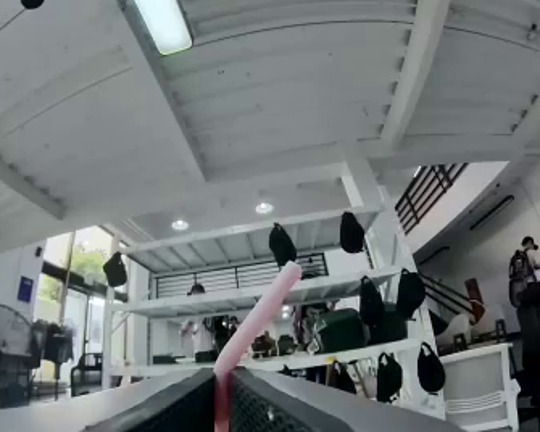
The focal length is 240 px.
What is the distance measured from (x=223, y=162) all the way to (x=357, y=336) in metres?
2.001

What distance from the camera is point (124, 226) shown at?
4.042 meters

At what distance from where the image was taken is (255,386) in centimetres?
8.0

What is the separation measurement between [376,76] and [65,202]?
3582mm

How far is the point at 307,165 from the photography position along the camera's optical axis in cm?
245.6

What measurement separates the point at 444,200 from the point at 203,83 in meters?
4.757

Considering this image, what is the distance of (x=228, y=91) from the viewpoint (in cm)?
184.8

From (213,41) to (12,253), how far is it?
4557 millimetres

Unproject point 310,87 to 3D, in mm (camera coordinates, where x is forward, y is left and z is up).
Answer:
(1971, -356, 1060)

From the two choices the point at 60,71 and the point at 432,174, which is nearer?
the point at 60,71

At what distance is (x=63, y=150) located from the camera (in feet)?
5.905

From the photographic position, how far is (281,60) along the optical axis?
171.9 centimetres

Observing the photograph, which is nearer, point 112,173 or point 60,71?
point 60,71

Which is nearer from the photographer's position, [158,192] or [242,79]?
[242,79]

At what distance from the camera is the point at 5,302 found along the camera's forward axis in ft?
7.645

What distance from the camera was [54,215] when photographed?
227.2cm

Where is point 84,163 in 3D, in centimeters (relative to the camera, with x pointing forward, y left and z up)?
(202.1, 183.7, 59.7)
